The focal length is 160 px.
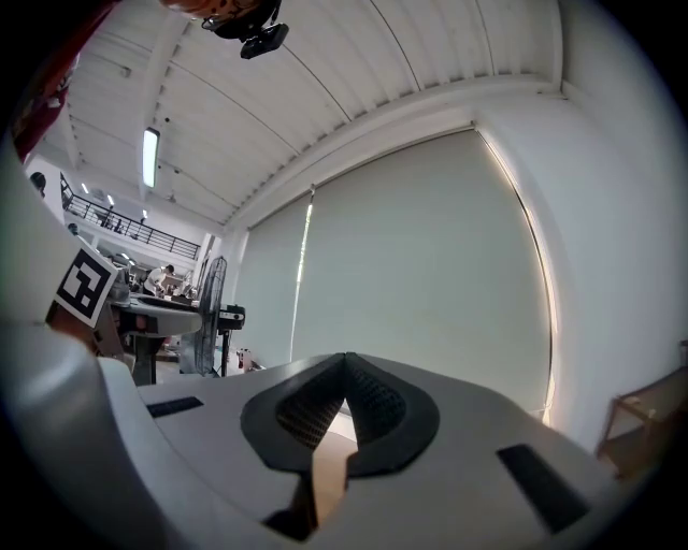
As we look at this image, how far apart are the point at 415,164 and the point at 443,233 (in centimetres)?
66.9

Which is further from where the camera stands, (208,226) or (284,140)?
(208,226)

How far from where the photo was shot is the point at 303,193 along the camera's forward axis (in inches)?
74.14

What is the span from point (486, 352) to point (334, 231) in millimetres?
1333

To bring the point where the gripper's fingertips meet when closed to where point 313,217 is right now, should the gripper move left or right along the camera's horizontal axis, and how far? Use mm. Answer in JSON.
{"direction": "left", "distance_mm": 322}

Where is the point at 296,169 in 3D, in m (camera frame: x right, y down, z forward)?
(-0.572, -1.225, 1.678)

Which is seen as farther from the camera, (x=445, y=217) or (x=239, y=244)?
(x=239, y=244)

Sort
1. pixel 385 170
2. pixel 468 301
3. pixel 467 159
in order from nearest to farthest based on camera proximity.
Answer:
1. pixel 468 301
2. pixel 467 159
3. pixel 385 170

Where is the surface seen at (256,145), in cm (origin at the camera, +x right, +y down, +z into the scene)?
(-105.0, -152.1, 149.6)

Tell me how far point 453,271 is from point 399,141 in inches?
48.24

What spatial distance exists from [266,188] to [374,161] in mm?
1570

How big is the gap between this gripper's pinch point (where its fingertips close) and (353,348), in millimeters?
992

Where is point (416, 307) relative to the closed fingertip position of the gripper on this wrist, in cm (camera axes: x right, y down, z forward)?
(40.4, 13.7, 74.7)

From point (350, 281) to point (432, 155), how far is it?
119.5 centimetres

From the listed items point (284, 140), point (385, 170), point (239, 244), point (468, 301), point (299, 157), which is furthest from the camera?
point (239, 244)

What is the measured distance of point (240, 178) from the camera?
77.83 inches

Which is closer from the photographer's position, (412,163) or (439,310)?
(439,310)

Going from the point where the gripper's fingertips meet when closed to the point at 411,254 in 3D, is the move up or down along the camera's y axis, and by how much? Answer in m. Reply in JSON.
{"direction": "up", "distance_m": 0.173}

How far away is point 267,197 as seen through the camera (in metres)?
2.121

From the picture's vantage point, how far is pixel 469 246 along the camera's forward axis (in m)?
0.768

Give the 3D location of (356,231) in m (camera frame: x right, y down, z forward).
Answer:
(0.089, -0.330, 1.249)

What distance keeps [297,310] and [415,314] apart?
984 millimetres

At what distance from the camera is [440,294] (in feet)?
2.624

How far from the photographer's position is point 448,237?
845mm

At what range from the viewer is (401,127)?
105.5 centimetres

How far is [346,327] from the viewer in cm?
107.0

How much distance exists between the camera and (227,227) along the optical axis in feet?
9.936
